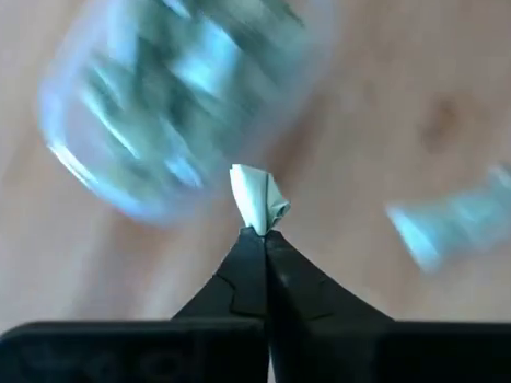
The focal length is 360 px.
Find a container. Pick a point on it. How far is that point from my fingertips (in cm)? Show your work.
Where the fingertips would meet: pixel (265, 251), depth ≈ 11.0 cm
Container: pixel (153, 167), depth ≈ 17.9 cm
Ahead = object depth − fingertip depth = 17.9 − 11.0 = 6.9 cm
Right of the fingertips ≈ -5.0 cm
Down from the fingertips ≈ -3.0 cm
Total distance = √(ahead² + right² + down²) = √(6.9² + (-5.0)² + (-3.0)²) = 9.0 cm
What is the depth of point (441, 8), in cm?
21.1
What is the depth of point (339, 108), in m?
0.214
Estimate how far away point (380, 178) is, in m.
0.215
